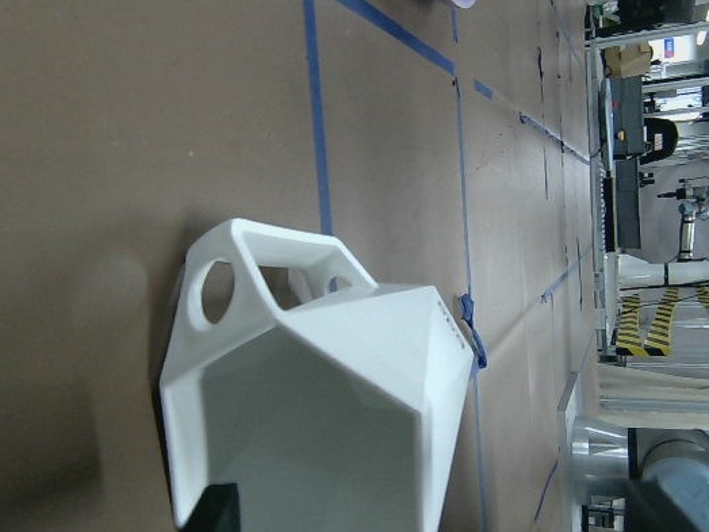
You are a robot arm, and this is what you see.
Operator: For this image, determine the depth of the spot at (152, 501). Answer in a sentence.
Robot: The depth is 177mm.
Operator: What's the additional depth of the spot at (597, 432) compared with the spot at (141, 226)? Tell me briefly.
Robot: Roughly 858mm farther from the camera.
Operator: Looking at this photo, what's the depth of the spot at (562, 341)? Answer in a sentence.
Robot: It's roughly 1058mm from the lens.
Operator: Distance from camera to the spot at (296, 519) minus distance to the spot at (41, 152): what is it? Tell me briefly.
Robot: Roughly 24mm farther from the camera.
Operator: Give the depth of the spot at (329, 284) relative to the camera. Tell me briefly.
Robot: 248mm from the camera.
